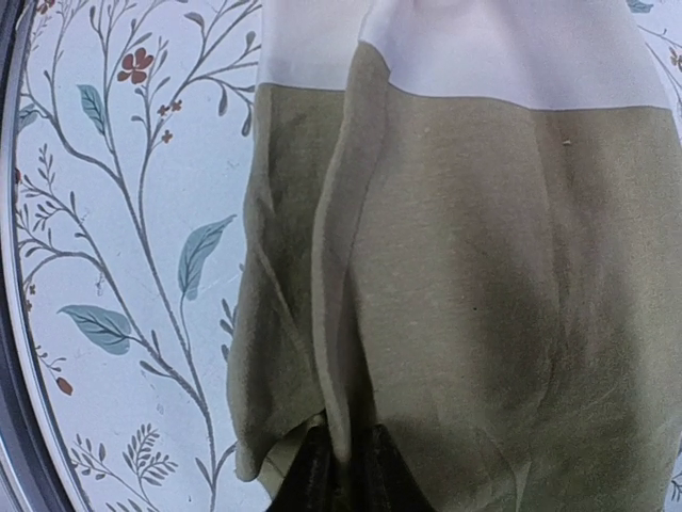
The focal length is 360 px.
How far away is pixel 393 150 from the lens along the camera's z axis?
0.320ft

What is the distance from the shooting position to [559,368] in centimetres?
8.9

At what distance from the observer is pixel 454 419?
0.299 feet

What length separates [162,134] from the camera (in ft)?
0.34

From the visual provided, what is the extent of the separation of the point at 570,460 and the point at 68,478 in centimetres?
18.8

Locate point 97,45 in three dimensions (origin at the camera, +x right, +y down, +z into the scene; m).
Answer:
(-0.099, -0.084, 0.107)

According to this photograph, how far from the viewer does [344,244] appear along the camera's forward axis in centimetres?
9.7

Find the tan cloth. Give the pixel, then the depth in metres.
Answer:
(480, 277), 0.092 metres

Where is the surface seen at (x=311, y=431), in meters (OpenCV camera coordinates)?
(-0.008, 0.044, 0.082)

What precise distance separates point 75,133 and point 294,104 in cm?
8.6

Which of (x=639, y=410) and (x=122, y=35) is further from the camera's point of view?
(x=122, y=35)

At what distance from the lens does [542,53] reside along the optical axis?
0.317 feet

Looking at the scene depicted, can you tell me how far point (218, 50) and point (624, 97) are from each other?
5.58 inches

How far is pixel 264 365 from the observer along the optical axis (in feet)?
0.31

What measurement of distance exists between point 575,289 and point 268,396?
3.66 inches

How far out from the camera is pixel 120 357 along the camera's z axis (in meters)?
0.10
